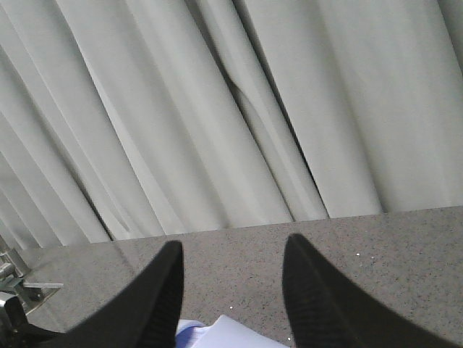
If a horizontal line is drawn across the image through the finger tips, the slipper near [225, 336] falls below it.
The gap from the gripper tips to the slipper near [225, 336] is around 160 mm.
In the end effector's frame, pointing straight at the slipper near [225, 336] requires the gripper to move down.
